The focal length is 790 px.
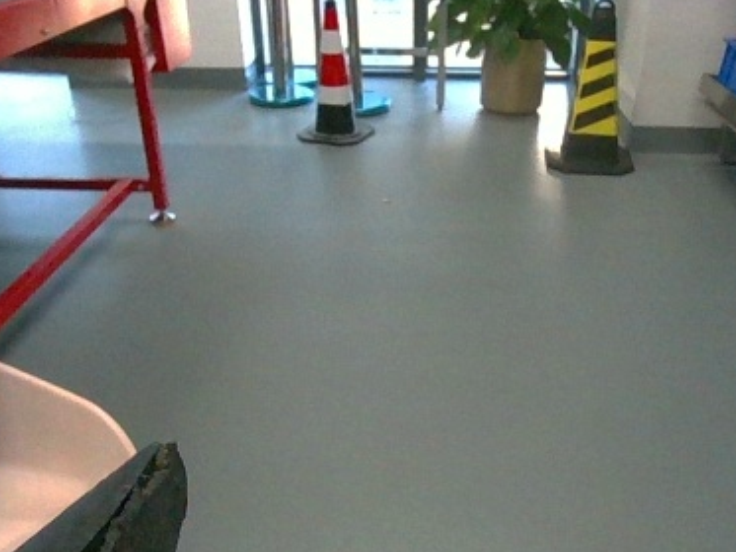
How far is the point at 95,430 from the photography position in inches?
11.26

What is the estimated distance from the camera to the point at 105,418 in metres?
0.286

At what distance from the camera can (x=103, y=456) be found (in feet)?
0.933

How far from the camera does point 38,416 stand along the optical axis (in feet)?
0.951
